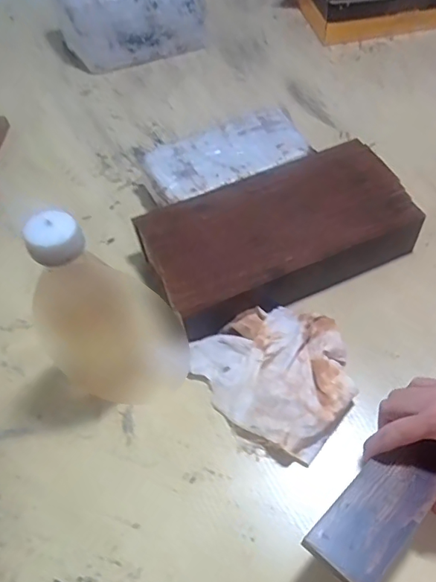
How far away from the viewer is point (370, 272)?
58.4 cm

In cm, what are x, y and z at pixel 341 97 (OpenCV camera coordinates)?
(20.4, -30.6, 83.9)

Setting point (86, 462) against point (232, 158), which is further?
point (232, 158)

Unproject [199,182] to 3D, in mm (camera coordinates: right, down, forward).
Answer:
(-18, -127, 636)

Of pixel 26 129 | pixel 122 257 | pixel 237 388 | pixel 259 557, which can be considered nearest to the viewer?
pixel 259 557

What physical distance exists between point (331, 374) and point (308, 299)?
4.34 inches

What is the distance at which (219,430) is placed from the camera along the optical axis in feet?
1.606

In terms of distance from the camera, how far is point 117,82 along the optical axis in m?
0.887

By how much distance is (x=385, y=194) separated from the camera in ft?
1.992

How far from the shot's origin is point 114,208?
70.9 cm

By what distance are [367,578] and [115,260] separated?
472 mm

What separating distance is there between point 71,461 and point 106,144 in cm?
48.5

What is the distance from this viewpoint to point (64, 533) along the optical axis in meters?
0.442

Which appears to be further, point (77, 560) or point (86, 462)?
point (86, 462)

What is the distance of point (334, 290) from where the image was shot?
568 millimetres

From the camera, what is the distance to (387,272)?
587mm

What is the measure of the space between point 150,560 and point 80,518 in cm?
8.0

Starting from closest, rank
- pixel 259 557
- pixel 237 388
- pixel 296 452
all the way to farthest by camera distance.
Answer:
1. pixel 259 557
2. pixel 296 452
3. pixel 237 388

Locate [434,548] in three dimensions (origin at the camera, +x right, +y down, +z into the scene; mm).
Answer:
(199, 236, 396)

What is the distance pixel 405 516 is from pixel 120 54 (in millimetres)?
827

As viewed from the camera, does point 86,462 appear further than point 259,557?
Yes

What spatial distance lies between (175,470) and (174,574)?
0.312 feet

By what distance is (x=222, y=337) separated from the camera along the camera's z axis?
538 millimetres
